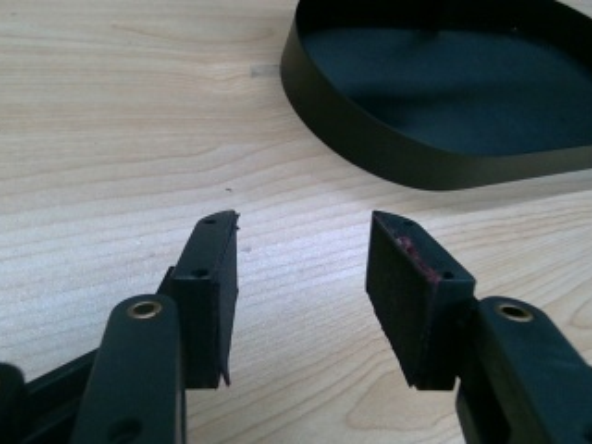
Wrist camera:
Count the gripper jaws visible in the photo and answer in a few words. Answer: Two jaws
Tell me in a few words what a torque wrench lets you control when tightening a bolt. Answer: The tightening torque applied
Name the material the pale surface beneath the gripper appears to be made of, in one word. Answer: Wood
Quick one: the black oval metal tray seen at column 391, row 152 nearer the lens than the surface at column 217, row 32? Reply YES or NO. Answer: YES
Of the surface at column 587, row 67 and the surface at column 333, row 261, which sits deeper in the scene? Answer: Probably the surface at column 587, row 67.
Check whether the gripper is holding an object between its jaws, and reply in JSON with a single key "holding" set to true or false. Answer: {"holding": false}
